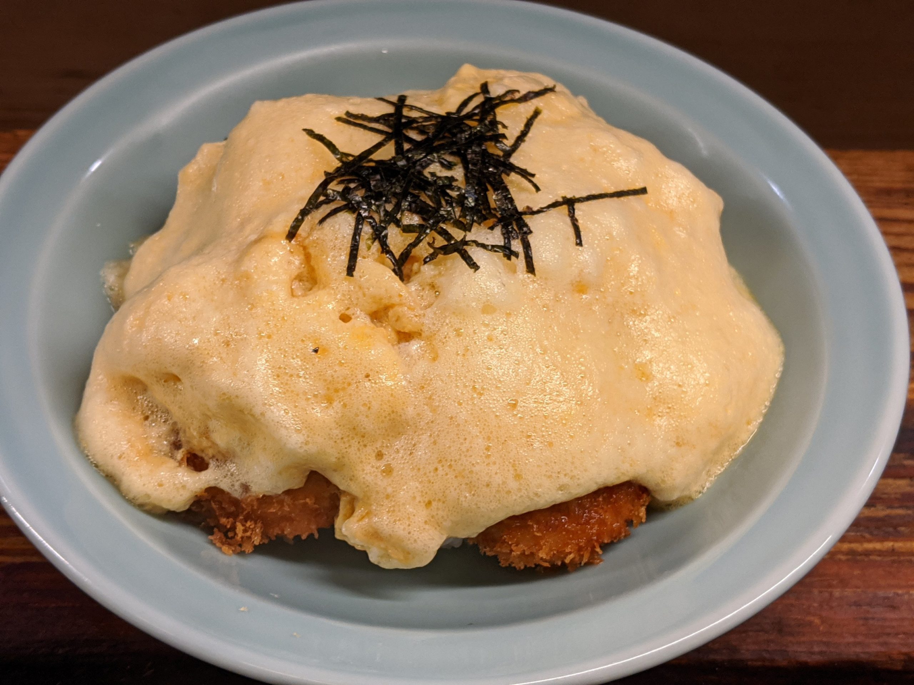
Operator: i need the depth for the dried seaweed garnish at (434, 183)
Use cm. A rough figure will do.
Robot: Looks like 25 centimetres.
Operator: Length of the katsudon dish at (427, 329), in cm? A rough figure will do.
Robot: Around 16 centimetres long.
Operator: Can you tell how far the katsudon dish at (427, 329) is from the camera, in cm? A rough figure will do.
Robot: Estimated at 24 centimetres.
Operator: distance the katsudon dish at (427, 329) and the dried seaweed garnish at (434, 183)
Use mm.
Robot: 38 millimetres or so.
